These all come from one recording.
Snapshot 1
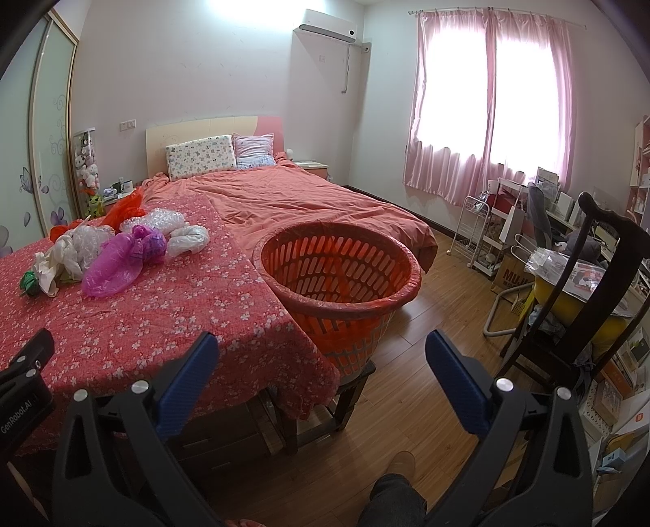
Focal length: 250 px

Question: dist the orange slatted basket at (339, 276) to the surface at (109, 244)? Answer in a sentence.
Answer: The real-world distance between the orange slatted basket at (339, 276) and the surface at (109, 244) is approximately 19.0 inches.

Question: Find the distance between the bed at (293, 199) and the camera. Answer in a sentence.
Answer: Along the camera's viewing axis, the bed at (293, 199) is 60.1 inches out.

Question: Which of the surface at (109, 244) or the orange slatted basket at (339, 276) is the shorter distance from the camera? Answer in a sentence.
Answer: Of the surface at (109, 244) and the orange slatted basket at (339, 276), the one in front from the camera's view is the surface at (109, 244).

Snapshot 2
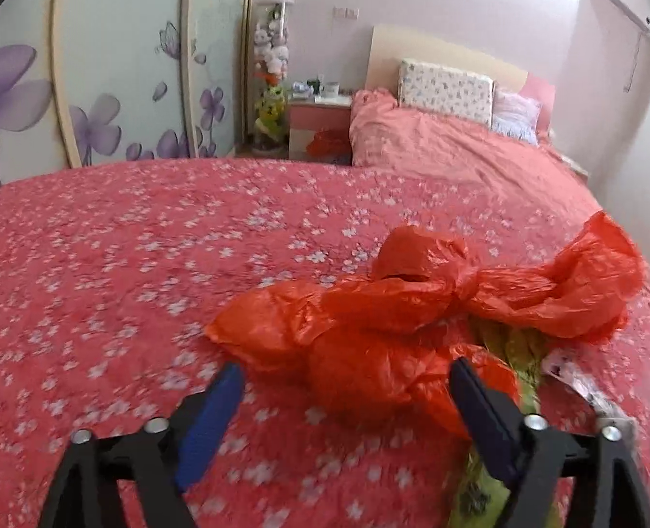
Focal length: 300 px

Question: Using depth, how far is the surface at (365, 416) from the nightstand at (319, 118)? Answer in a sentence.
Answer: Measured in 3D, the distance from the surface at (365, 416) to the nightstand at (319, 118) is 77.1 inches.

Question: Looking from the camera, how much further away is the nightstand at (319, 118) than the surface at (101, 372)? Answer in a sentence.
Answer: The nightstand at (319, 118) is farther from the camera than the surface at (101, 372) by 65.2 inches.

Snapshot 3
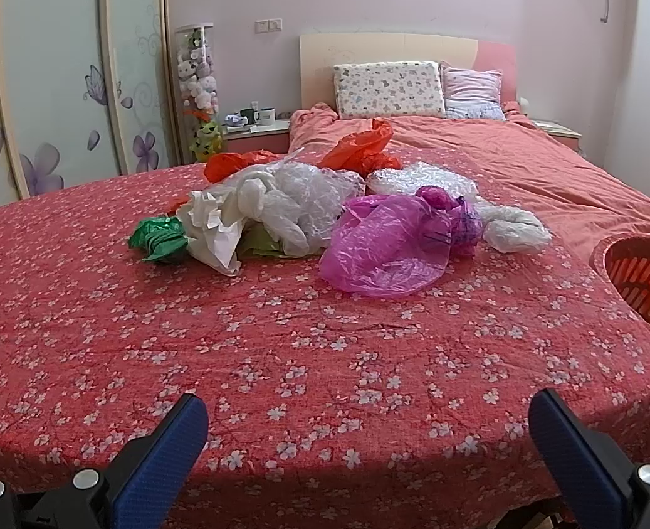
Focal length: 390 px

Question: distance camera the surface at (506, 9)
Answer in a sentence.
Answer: In this image, the depth of the surface at (506, 9) is roughly 83.7 inches.

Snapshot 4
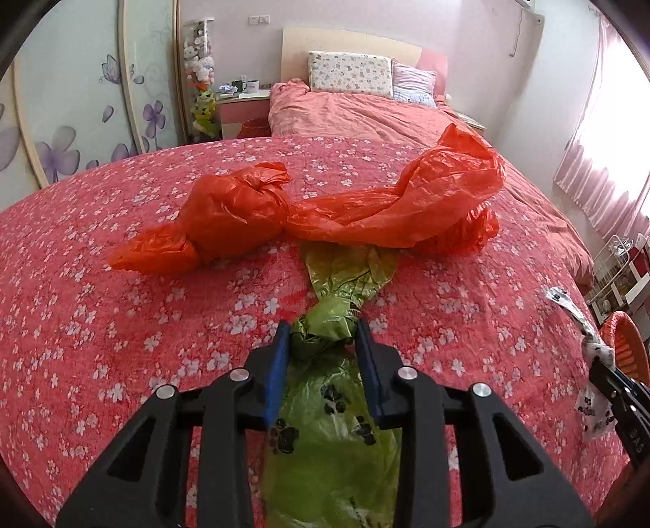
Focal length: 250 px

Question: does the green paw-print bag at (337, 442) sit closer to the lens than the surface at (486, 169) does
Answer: Yes

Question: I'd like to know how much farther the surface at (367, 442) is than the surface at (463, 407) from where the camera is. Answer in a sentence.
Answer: How much farther the surface at (367, 442) is than the surface at (463, 407) from the camera: 1.2 inches.

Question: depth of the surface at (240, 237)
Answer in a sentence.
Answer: Measured from the camera, the surface at (240, 237) is 5.7 inches away.

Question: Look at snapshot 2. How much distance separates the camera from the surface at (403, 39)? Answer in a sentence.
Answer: The range from the camera to the surface at (403, 39) is 62.5 inches.

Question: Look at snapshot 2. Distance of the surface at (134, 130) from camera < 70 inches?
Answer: Yes

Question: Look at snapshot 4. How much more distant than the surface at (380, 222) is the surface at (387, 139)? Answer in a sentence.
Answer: The surface at (387, 139) is more remote from the camera than the surface at (380, 222) by 34.5 inches.

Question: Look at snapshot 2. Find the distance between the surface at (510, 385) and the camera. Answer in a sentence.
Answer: Looking through the camera, the surface at (510, 385) is about 4.4 inches away.

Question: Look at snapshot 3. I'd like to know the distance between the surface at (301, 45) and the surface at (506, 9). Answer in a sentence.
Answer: distance from the surface at (301, 45) to the surface at (506, 9) is roughly 59.2 inches

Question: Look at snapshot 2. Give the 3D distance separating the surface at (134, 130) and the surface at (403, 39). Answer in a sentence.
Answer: A straight line from the surface at (134, 130) to the surface at (403, 39) would be 69.5 inches long.

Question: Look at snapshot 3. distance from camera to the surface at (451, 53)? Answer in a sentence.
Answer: The image puts the surface at (451, 53) at a depth of 88.6 inches.

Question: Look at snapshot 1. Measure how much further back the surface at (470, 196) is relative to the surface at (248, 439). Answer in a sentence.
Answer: The surface at (470, 196) sits deeper in the scene than the surface at (248, 439), by 59.9 inches.

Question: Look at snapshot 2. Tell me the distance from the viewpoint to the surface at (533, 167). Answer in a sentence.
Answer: The surface at (533, 167) is at a depth of 50.8 inches.

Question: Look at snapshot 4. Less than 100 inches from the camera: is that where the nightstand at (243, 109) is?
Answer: Yes

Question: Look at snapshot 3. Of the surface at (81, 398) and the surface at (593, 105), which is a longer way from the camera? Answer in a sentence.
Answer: From the camera's viewpoint, the farther of the surface at (81, 398) and the surface at (593, 105) is the surface at (593, 105).

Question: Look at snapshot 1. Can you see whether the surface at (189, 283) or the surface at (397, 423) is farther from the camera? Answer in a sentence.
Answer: Between the surface at (189, 283) and the surface at (397, 423), the greater distance from the camera belongs to the surface at (397, 423).

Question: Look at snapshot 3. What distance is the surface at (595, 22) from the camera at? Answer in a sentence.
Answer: From the lens, the surface at (595, 22) is about 81.8 inches away.

